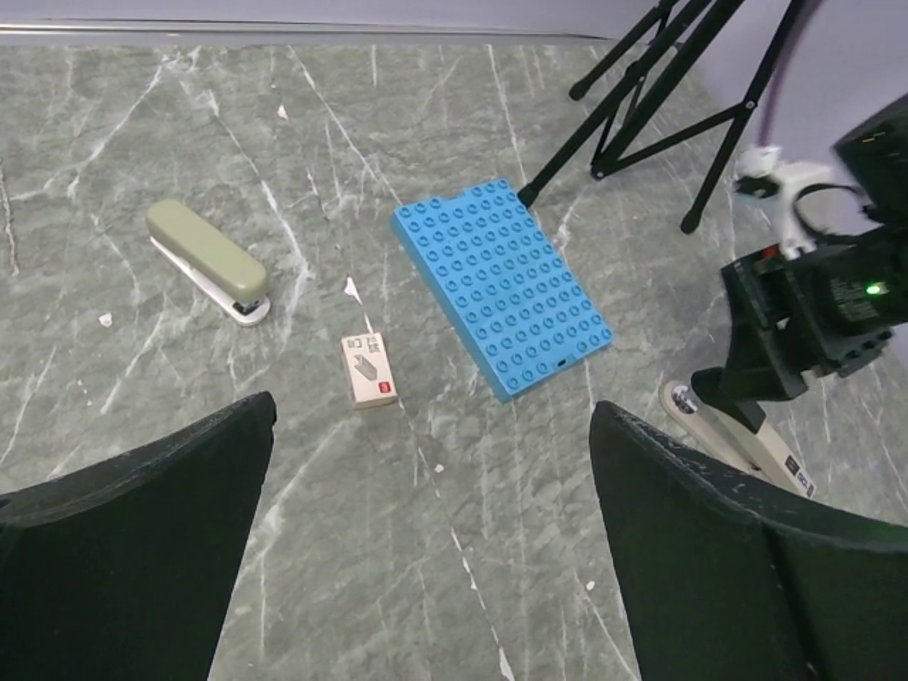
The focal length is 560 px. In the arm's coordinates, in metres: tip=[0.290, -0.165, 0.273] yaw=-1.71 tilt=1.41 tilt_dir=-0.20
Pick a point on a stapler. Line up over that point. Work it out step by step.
Stapler: at (229, 275)
Spot straight below the gripper: (316, 555)
Gap right in the picture ≈ -0.086 m
Gap up in the picture ≈ 0.166 m
Picture right, in the arm's axes = (cos(yaw), sin(yaw)) = (cos(-1.71), sin(-1.71)) = (-0.139, -0.990)
Picture up, in the arm's axes = (-sin(yaw), cos(yaw)) = (0.990, -0.139)
Move = gap right × picture right + gap up × picture up = -0.086 × (-0.139, -0.990) + 0.166 × (0.990, -0.139) = (0.176, 0.062) m
New position = tip + move = (0.290, -0.165) + (0.176, 0.062) = (0.466, -0.103) m
Length of the move = √(0.176² + 0.062²) = 0.187 m
Lined up before the move (within 0.02 m)? 0.187 ≥ 0.02, so no
